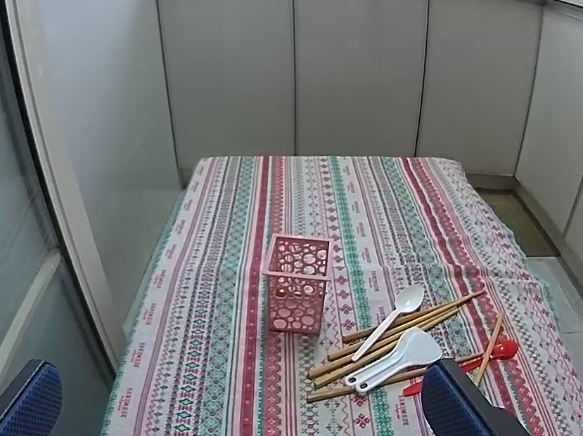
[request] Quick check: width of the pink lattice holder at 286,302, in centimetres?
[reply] 7.0
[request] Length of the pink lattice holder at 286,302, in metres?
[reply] 0.121
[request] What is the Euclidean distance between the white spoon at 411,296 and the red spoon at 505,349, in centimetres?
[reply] 15.4
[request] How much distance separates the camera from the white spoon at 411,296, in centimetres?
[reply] 56.5
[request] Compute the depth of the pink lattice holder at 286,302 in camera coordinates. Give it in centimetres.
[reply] 51.6
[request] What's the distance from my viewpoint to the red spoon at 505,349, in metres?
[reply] 0.484
